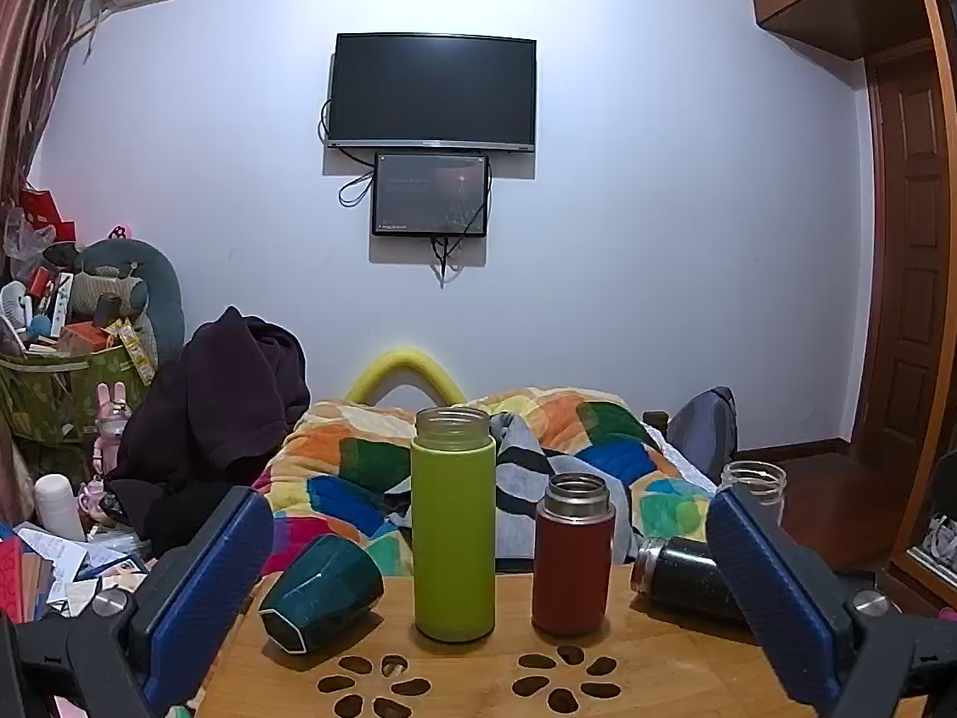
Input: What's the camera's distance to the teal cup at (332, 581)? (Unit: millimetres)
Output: It's roughly 349 millimetres from the lens.
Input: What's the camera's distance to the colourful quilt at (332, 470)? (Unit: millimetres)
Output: It's roughly 877 millimetres from the lens.
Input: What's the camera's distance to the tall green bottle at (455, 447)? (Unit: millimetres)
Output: It's roughly 354 millimetres from the lens.
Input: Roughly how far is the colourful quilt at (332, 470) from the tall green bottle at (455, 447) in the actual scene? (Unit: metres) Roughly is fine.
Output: I'd say 0.60 metres.
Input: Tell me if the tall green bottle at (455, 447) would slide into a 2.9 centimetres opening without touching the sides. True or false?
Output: false
